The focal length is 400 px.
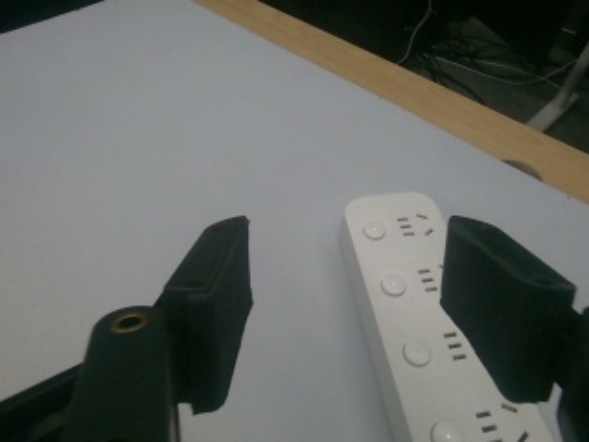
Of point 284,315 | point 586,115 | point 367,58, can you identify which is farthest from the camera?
point 586,115

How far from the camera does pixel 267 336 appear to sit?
0.820ft

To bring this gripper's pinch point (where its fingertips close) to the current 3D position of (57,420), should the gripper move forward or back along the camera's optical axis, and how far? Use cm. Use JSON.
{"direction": "back", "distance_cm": 5.2}

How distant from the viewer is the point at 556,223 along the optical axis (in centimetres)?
30.9

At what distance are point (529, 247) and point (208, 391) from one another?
292 mm

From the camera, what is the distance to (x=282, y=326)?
25.4 cm

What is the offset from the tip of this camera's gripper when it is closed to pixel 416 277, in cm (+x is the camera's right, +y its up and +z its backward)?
(6.3, -2.7, -12.8)

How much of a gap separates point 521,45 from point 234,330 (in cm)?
205.0

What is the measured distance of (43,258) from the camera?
0.283 m

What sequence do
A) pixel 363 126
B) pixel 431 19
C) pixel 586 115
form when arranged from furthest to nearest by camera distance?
pixel 431 19
pixel 586 115
pixel 363 126

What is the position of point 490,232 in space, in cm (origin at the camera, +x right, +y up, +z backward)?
(4.4, -0.3, -8.9)

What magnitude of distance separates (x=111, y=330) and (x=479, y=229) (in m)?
0.078

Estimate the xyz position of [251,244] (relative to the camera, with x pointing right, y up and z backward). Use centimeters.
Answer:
(-3.1, -1.7, -29.5)

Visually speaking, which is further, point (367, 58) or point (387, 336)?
point (367, 58)

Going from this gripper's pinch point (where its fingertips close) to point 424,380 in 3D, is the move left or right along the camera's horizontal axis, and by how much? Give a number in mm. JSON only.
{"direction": "right", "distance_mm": 55}

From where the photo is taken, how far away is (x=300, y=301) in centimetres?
26.5

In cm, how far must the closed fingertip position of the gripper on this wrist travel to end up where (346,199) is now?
21.4

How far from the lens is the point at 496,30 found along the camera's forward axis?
5.680 feet

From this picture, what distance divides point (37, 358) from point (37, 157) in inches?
7.46

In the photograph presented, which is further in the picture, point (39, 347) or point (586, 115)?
point (586, 115)

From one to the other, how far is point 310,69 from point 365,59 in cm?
8.1

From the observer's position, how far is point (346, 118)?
389 mm

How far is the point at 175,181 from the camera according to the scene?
0.334 meters

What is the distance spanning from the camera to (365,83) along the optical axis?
44.5 centimetres

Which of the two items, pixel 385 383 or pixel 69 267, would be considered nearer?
pixel 385 383

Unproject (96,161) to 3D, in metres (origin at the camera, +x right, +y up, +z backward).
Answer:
(-0.170, 0.052, -0.348)

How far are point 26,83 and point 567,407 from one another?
511mm
